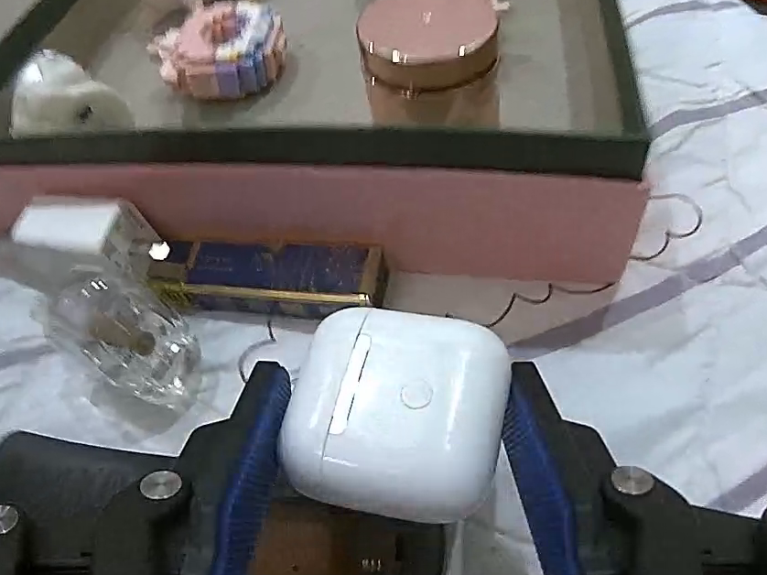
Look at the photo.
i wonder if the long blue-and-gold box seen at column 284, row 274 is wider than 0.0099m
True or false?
True
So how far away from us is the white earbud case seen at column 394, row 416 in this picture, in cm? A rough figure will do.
10cm
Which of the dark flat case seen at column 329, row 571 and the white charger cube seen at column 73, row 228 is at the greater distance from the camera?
The white charger cube
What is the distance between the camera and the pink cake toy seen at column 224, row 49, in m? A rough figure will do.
0.22m
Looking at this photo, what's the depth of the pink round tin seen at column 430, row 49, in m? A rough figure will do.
0.16m
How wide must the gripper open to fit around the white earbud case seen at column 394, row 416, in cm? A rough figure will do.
4cm
